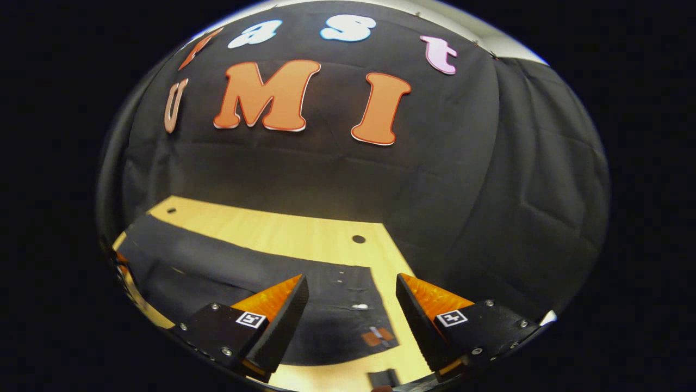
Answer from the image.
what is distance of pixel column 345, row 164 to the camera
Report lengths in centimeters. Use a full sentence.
Measured from the camera, pixel column 345, row 164 is 55.4 cm away.

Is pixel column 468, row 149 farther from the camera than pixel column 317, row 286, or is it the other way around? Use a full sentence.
Between pixel column 317, row 286 and pixel column 468, row 149, the one that lies farther from the camera is pixel column 468, row 149.

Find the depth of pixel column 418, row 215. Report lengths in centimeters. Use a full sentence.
The photo places pixel column 418, row 215 at a depth of 70.1 cm.

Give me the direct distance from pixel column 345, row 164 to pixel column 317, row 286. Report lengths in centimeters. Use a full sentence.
The 3D distance between pixel column 345, row 164 and pixel column 317, row 286 comes to 41.4 cm.

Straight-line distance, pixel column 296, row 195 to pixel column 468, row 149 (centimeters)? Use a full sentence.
Measured point to point, pixel column 296, row 195 and pixel column 468, row 149 are 70.9 cm apart.

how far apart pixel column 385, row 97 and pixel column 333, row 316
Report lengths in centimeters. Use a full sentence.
Taking depth into account, pixel column 385, row 97 and pixel column 333, row 316 are 68.0 cm apart.

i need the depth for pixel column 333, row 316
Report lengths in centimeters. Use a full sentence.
The photo places pixel column 333, row 316 at a depth of 26.8 cm.

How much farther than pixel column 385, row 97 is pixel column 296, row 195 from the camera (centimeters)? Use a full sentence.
The depth of pixel column 296, row 195 exceeds that of pixel column 385, row 97 by 12.0 cm.

